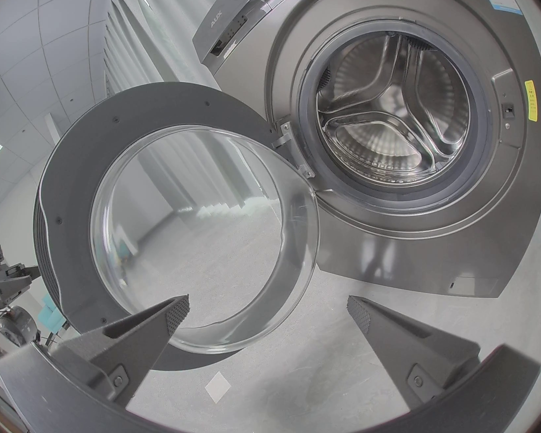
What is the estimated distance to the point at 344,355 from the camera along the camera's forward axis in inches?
14.35

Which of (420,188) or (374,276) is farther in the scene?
(374,276)

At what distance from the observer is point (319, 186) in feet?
1.112

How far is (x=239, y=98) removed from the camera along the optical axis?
1.073 ft

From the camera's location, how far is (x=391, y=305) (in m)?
0.405

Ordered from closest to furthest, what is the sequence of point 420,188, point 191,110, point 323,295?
point 191,110, point 420,188, point 323,295

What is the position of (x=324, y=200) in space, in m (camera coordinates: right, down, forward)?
(0.113, -0.033, 0.351)

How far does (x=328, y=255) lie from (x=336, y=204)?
222 mm

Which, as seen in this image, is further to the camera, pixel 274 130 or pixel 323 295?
pixel 323 295

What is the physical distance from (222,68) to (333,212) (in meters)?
0.397

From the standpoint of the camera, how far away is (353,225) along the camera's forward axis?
33.5cm

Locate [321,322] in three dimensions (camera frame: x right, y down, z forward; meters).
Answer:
(0.163, 0.333, 0.480)

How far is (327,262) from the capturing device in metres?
0.533

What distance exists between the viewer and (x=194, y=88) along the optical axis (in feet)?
0.651

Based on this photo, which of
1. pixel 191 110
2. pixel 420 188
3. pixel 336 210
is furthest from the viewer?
pixel 336 210

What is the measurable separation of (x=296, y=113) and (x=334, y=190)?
0.164m

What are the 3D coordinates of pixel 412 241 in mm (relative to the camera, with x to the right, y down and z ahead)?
(260, 48, 260)

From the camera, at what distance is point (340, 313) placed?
1.558 feet

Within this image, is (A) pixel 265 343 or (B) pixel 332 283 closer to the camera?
(A) pixel 265 343

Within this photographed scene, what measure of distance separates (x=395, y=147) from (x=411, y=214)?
1.003ft

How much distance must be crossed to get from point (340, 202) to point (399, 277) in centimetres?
28.0

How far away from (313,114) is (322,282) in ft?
1.813

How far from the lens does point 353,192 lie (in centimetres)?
32.0
